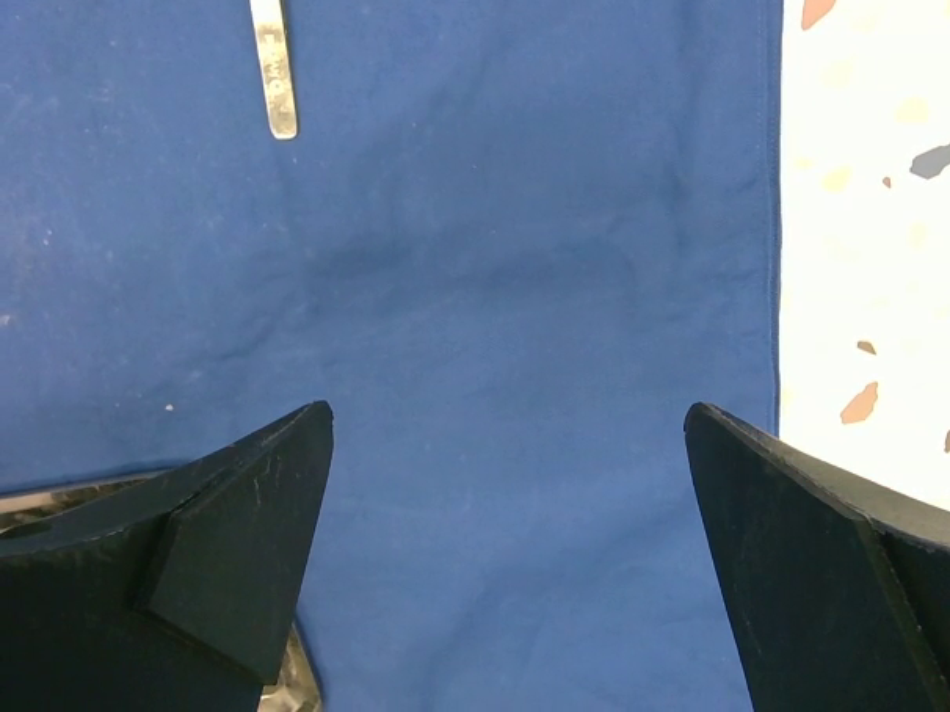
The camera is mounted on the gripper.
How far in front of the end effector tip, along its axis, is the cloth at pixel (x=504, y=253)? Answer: The cloth at pixel (x=504, y=253): 0.096 m.
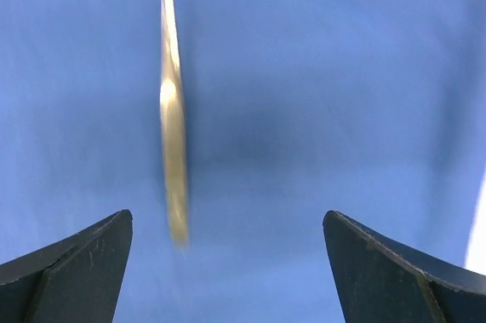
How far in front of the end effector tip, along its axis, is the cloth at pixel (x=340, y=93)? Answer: The cloth at pixel (x=340, y=93): 0.059 m.
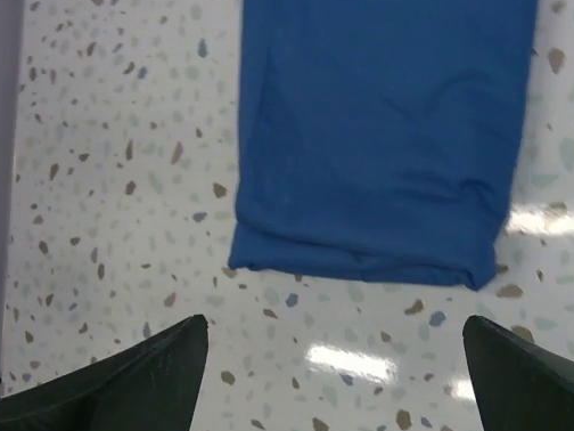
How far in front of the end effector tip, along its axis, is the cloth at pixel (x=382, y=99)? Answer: The cloth at pixel (x=382, y=99): 0.263 m.
